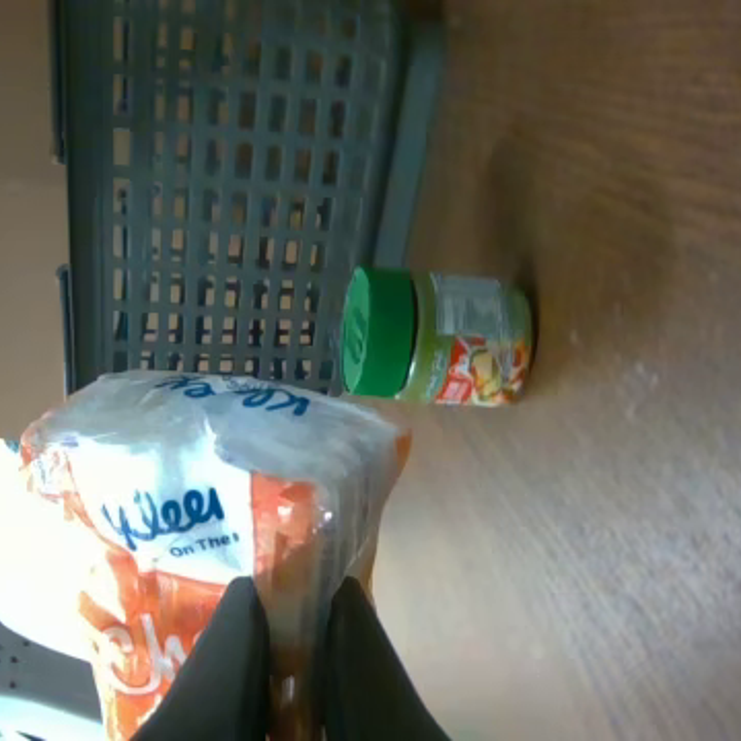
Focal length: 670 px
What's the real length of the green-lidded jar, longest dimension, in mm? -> 95 millimetres
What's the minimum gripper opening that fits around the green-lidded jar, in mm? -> 63 millimetres
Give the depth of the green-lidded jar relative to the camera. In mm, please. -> 314 millimetres
